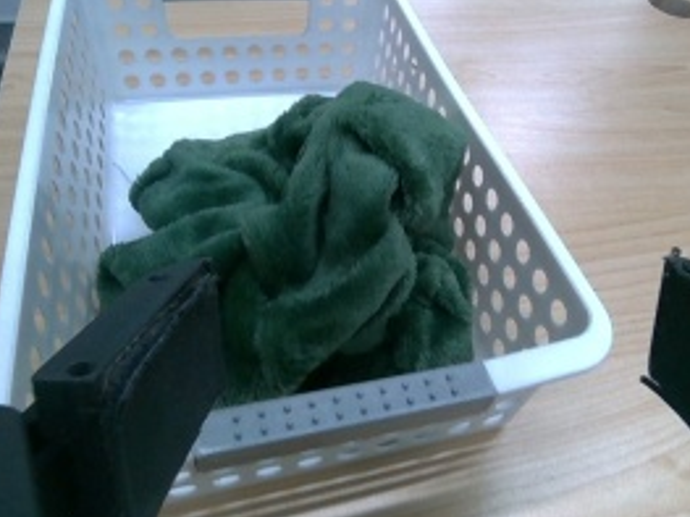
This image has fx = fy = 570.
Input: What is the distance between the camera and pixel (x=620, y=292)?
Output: 28 cm
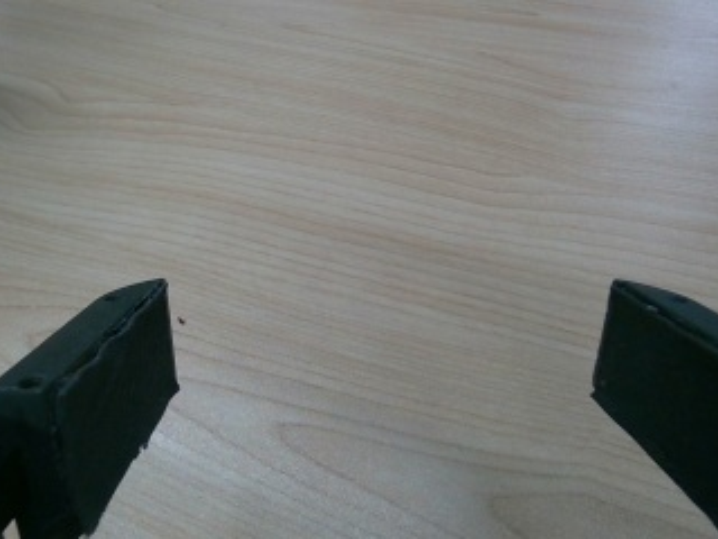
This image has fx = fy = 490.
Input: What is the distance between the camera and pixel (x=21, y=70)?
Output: 26 cm
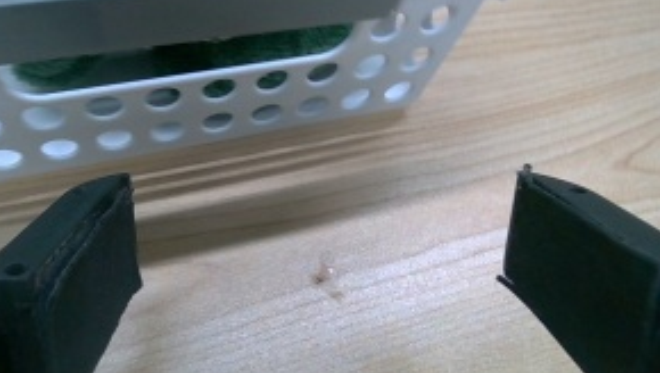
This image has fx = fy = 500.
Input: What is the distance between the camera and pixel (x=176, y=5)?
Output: 8 cm
